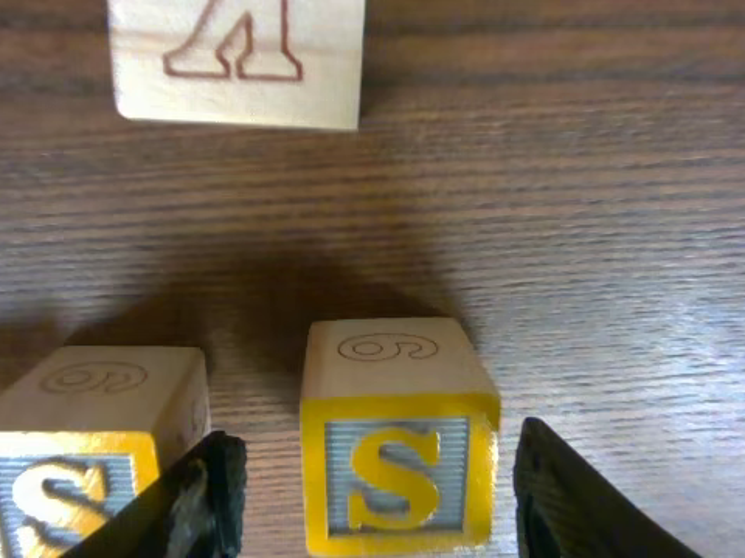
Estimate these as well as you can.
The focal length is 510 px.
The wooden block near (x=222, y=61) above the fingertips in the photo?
Yes.
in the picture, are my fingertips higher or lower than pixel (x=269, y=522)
Higher.
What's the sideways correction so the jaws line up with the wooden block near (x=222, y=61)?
Left 1.6 centimetres.
